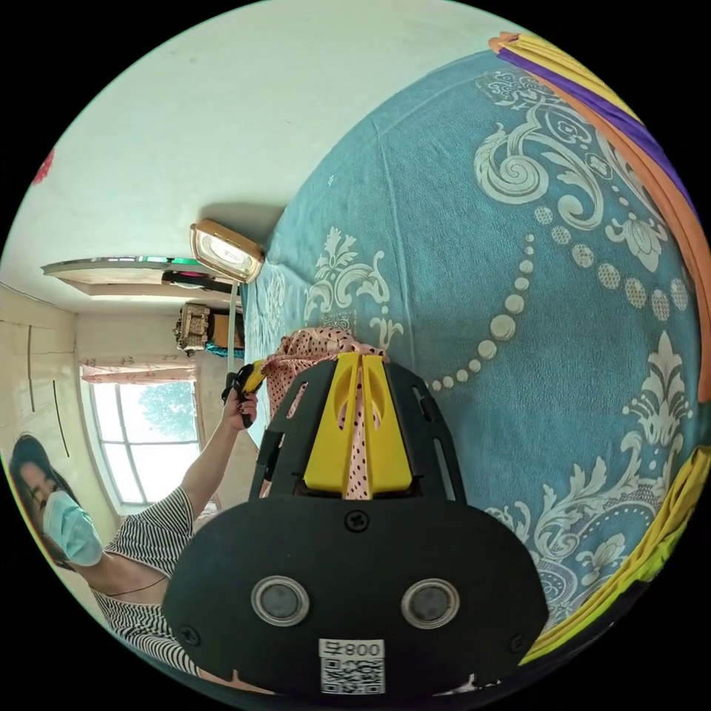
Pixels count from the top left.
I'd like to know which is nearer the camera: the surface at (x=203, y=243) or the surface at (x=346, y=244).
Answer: Depth-wise, of the surface at (x=203, y=243) and the surface at (x=346, y=244), the nearer is the surface at (x=346, y=244).
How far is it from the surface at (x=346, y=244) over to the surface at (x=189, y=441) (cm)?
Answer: The segment joining the surface at (x=346, y=244) and the surface at (x=189, y=441) has a length of 458.2 centimetres.
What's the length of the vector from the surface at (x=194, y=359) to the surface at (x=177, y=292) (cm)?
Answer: The real-world distance between the surface at (x=194, y=359) and the surface at (x=177, y=292) is approximately 153.3 centimetres.
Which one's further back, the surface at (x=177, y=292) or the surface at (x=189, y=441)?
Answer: Out of the surface at (x=177, y=292) and the surface at (x=189, y=441), the one further from the camera is the surface at (x=189, y=441).
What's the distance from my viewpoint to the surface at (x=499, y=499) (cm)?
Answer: The camera is separated from the surface at (x=499, y=499) by 14.5 centimetres.
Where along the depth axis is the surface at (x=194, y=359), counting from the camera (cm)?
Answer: In camera coordinates, the surface at (x=194, y=359) has a depth of 297.1 centimetres.
